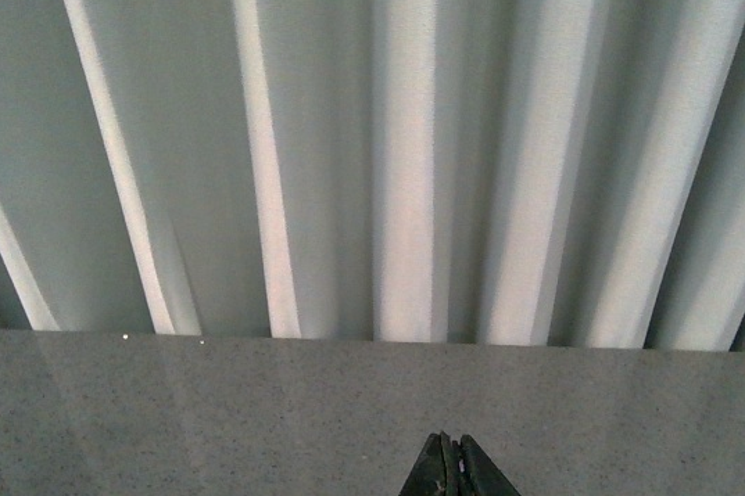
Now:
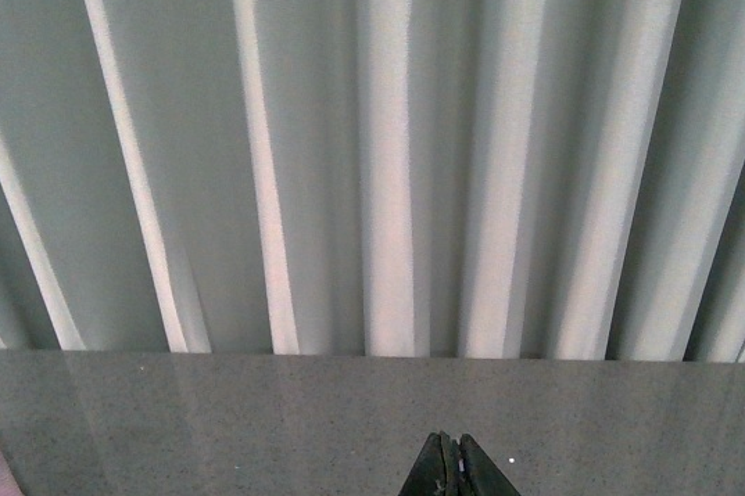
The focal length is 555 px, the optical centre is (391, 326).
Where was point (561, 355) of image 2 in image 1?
[594, 343]
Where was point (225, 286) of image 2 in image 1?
[217, 260]
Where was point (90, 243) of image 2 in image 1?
[61, 209]
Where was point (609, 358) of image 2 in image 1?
[649, 346]
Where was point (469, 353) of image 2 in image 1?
[492, 340]
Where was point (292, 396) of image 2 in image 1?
[292, 389]
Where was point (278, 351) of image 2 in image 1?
[276, 334]
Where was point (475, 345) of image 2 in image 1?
[498, 332]
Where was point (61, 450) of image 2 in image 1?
[26, 452]
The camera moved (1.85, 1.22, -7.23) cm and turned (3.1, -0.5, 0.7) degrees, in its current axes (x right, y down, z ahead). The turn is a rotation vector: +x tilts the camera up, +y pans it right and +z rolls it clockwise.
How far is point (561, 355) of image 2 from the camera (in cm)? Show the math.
In image 1: (594, 343)
Lens distortion: small
With the camera's turn undone = (594, 343) rotated by (-3.1, 0.5, -0.7) degrees = (601, 371)
Parallax in x = 601 − 561 = 40 px
Pixels from centre = 601 − 391 = 210 px
Depth = (focal length × move right − pixels from centre × move ahead) / parallax = (555 × 1.85 − 210 × (-7.23)) / 40 = (1026.75 − (-1518.3)) / 40 = 2545.05 / 40 = 63.6 cm
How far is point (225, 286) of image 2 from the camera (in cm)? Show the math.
In image 1: (217, 260)
Lens distortion: small
With the camera's turn undone = (217, 260) rotated by (-3.1, 0.5, -0.7) degrees = (223, 293)
Parallax in y = 293 − 286 = 7 px, too small to triangulate
Depth ≈ 64.6 cm
